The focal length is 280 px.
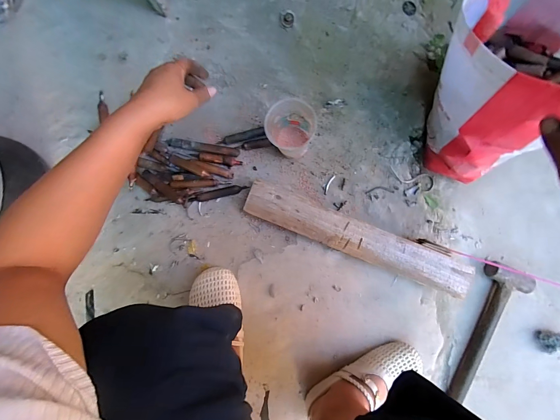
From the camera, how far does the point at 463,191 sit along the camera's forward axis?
0.633 m

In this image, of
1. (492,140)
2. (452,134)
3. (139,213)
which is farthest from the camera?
(139,213)

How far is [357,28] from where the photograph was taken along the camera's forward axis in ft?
1.989

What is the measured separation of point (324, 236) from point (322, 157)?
0.173 metres

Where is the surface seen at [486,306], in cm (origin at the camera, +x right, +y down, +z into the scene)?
(46.1, 21.5, 63.4)

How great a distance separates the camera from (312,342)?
59.1cm

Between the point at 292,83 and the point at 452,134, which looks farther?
the point at 292,83

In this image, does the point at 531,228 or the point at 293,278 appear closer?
the point at 293,278

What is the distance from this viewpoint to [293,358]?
59.4 centimetres

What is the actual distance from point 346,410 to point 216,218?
1.443ft

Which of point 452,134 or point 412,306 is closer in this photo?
point 452,134

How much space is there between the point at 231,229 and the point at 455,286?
461 millimetres

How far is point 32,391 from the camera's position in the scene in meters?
0.149

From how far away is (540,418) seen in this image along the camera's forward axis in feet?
2.119

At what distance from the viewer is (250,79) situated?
0.611 m

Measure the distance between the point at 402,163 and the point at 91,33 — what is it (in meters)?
0.714

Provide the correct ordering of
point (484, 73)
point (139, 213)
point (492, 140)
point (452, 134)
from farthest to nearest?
point (139, 213) → point (452, 134) → point (492, 140) → point (484, 73)

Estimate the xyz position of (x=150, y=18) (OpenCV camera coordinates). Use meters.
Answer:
(-0.273, -0.406, 0.599)

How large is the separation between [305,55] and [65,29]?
19.83 inches

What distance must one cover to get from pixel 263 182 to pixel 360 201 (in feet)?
0.695

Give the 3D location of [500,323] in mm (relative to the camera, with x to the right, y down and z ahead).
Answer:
(488, 251, 629)

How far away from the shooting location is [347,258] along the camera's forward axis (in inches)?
23.63

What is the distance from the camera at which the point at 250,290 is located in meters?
0.598
